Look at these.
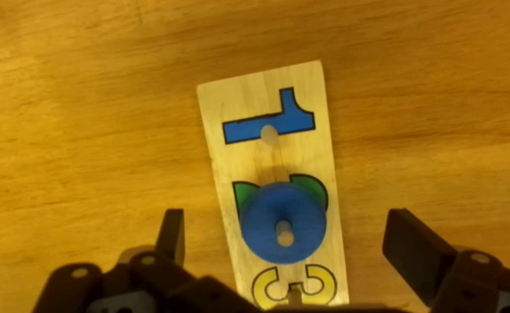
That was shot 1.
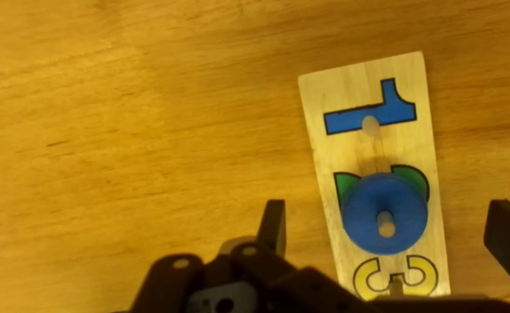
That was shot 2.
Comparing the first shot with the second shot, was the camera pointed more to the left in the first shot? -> no
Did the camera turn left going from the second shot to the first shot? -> no
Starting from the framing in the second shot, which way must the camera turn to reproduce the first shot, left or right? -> right
